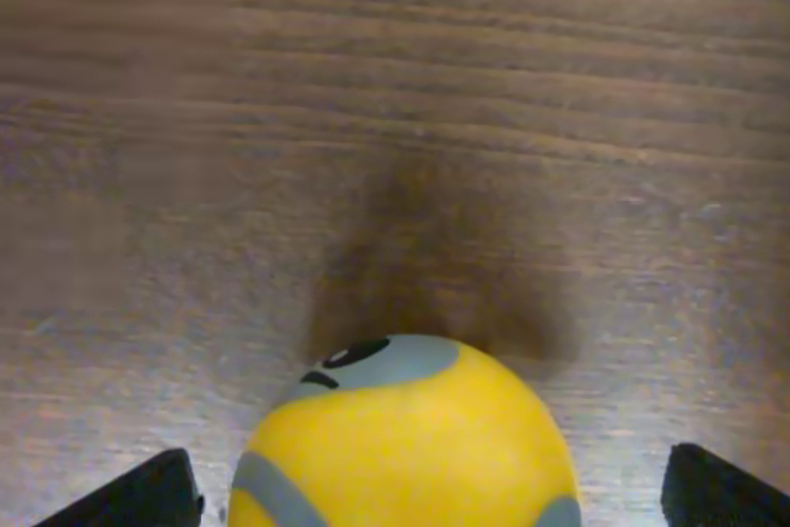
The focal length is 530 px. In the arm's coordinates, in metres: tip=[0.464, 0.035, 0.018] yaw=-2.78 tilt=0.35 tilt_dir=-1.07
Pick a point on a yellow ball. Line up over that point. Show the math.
Yellow ball: pixel (401, 466)
Going straight down, the gripper lands at: (432, 474)
Error right in the picture ≈ -0.003 m
Error up in the picture ≈ 0.013 m
Picture right, in the arm's axes = (cos(yaw), sin(yaw)) = (cos(-2.78), sin(-2.78)) = (-0.935, -0.354)
Picture up, in the arm's axes = (-sin(yaw), cos(yaw)) = (0.354, -0.935)
Move = error right · picture right + error up · picture up = -0.003 · (-0.935, -0.354) + 0.013 · (0.354, -0.935) = (0.007, -0.011) m
Goal = tip + move = (0.464, 0.035) + (0.007, -0.011) = (0.471, 0.024) m
Length of the move = √(0.007² + (-0.011)²) = 0.013 m
Lined up before moving (within 0.02 m)? 0.013 < 0.02, so yes
